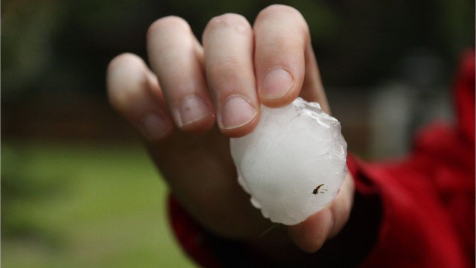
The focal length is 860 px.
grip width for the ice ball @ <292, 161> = 3.9 centimetres
